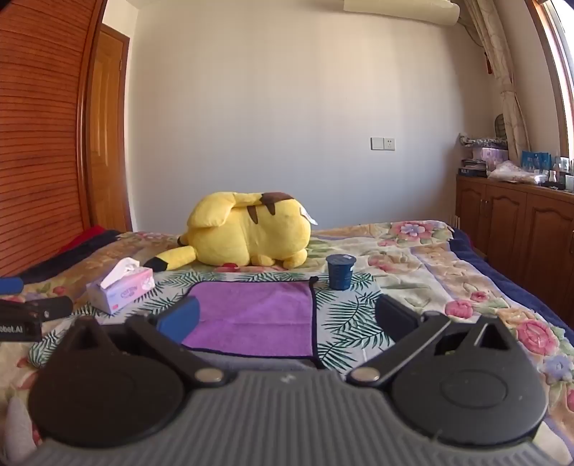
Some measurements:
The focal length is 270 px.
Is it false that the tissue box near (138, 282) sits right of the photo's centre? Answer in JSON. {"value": "yes"}
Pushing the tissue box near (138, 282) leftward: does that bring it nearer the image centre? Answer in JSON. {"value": "no"}
